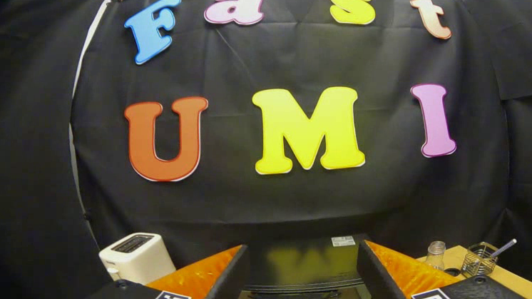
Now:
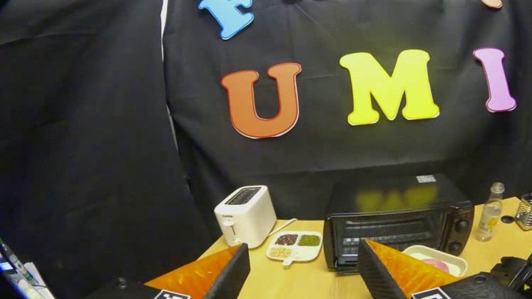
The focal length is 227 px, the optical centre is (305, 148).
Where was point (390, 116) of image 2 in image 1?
[305, 165]
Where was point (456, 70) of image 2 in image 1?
[388, 110]
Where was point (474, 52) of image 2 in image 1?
[412, 89]
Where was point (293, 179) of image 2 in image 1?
[194, 230]
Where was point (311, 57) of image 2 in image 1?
[221, 91]
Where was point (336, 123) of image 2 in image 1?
[244, 170]
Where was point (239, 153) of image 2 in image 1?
[136, 196]
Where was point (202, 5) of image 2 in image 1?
[127, 23]
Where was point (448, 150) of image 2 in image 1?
[374, 202]
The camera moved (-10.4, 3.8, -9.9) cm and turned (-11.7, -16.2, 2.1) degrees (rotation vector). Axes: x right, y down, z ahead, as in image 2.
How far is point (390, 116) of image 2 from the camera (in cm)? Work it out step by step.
Same point in image 1: (305, 165)
Lens distortion: too large to triangulate
Depth by eye ≈ 72.0 cm
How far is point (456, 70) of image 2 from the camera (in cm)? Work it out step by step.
Same point in image 1: (388, 110)
Lens distortion: too large to triangulate
Depth by eye ≈ 64.9 cm
